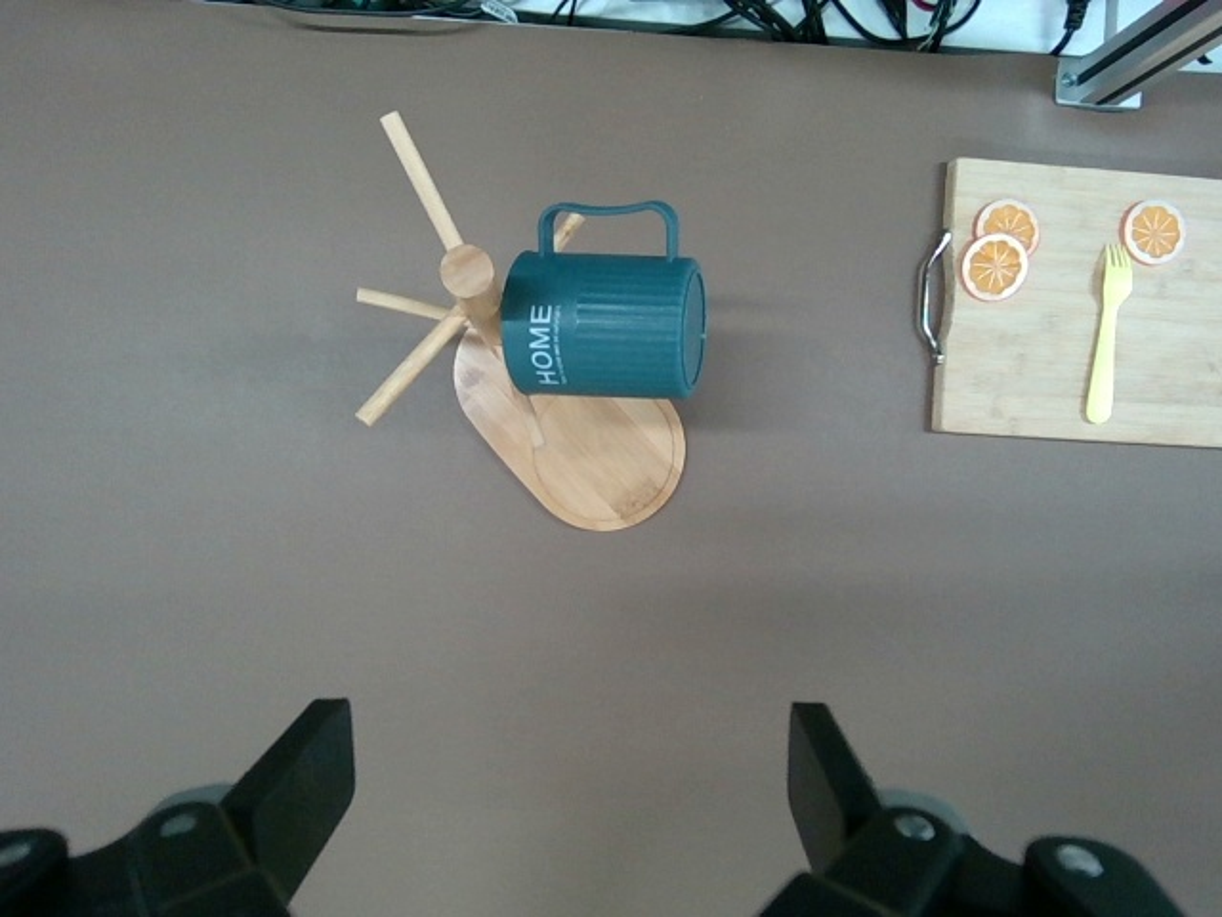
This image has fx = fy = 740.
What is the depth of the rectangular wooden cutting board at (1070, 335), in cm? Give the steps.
Physical size ≈ 23.9 cm
Edges: (1065, 440), (1080, 169)
Size in pixels = √((1080 − 1065)² + (440 − 169)²) = 271 px
Distance from the camera = focal length × physical size ÷ size in pixels = 740 × 23.9 ÷ 271 = 65.3 cm
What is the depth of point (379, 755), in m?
0.628
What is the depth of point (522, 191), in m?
0.622
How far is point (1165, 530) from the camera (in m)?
0.683
